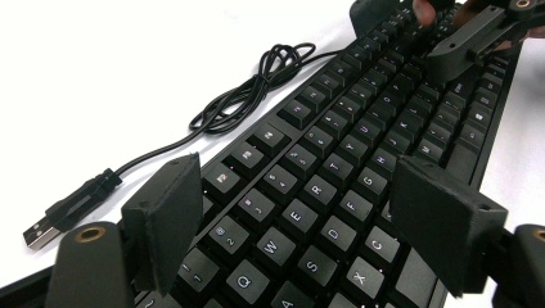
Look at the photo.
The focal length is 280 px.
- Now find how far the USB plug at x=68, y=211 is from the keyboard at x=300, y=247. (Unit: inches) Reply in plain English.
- distance from the keyboard at x=300, y=247 to the USB plug at x=68, y=211 is roughly 4.4 inches
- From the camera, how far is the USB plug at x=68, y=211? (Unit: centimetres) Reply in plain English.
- The USB plug at x=68, y=211 has a depth from the camera of 13.2 centimetres.
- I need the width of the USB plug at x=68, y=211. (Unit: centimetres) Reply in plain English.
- The true width of the USB plug at x=68, y=211 is 1.2 centimetres.
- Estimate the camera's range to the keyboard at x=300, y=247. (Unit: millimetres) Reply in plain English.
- The z-distance from the camera to the keyboard at x=300, y=247 is 127 millimetres.
